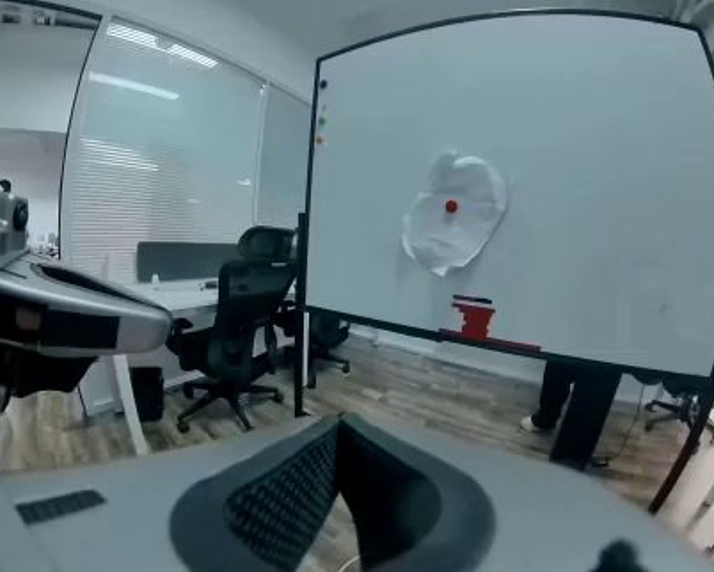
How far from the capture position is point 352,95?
0.746 metres

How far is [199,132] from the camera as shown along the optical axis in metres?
1.576

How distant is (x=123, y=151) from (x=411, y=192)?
5.735 ft

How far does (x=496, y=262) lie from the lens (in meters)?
0.599

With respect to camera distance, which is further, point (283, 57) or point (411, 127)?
point (283, 57)

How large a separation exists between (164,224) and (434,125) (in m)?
1.699

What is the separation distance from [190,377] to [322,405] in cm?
102.5

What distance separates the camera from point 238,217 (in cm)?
194.3

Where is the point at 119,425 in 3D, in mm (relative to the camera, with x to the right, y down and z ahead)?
(-1424, 859, 1171)

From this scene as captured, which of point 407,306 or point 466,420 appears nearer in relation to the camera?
point 407,306

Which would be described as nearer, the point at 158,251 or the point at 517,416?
the point at 158,251

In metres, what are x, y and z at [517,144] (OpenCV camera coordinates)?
(0.382, -0.330, 0.542)

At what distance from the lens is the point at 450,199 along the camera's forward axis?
2.097 ft

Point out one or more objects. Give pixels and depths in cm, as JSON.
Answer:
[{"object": "paper", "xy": [455, 212], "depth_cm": 63.6}]

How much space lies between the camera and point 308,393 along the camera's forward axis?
6.247 ft

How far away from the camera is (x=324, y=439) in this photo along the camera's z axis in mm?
93

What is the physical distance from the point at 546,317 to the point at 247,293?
114.8 centimetres

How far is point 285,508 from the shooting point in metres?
0.062
